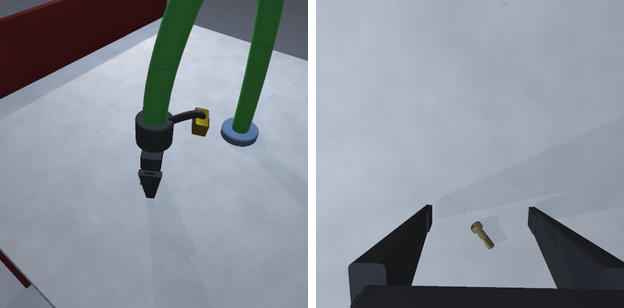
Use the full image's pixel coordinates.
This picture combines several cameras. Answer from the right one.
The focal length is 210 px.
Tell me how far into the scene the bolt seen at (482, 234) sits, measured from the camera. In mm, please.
163 millimeters

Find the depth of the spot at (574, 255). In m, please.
0.096 meters

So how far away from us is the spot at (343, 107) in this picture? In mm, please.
154 millimeters

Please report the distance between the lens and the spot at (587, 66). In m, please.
0.148 meters

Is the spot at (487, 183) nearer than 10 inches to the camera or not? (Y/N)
Y

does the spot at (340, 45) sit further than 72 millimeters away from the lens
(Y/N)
Y

